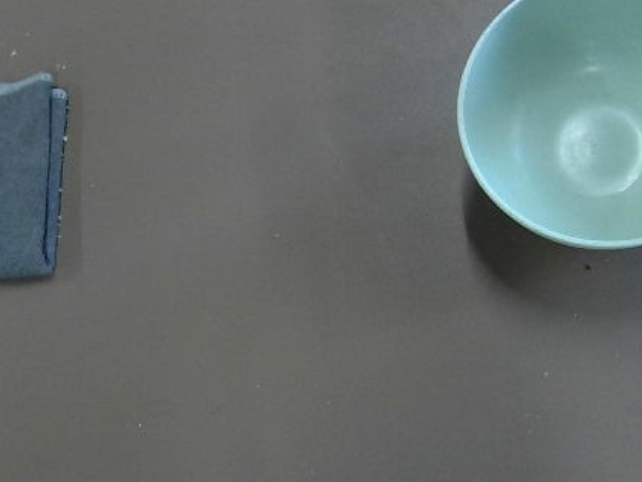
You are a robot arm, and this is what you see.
Query: Depth of point (260, 351) from the viewer? Answer in cm. No need to be exact. Write numbers in words.
Result: thirty-nine centimetres
Query: Point (257, 3) closer than point (434, 468)? Write 1 for yes and 0 for no.
Result: 0
Query: Work out how far point (344, 110) is from the camera's viewpoint. Answer in cm. No need to be exact. Write numbers in words.
Result: forty-one centimetres
Query: Report the depth value at point (257, 167). Answer in cm. No need to be exact. Write numbers in words.
Result: forty-two centimetres
Query: Estimate the real-world distance between point (344, 110) and point (257, 167). Answer in cm. No need to be exact. Write numbers in words.
Result: six centimetres
